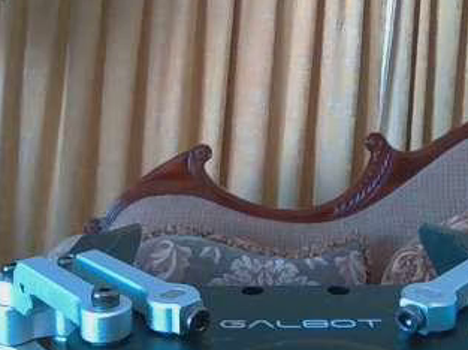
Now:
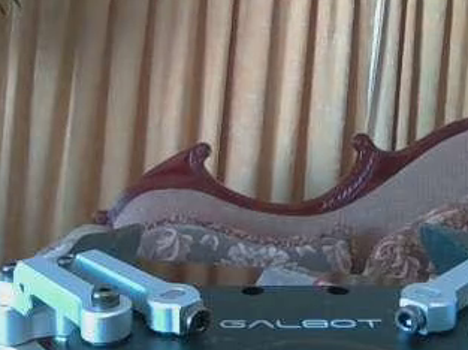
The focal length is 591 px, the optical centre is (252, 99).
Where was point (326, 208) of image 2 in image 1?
[338, 214]
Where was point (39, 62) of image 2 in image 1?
[29, 59]
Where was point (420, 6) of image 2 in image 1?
out of view
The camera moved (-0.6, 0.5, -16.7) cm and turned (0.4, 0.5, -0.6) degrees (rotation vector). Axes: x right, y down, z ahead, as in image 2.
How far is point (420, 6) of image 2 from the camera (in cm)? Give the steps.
Same point in image 1: out of view, so can't triangulate
Depth ≈ 264.8 cm
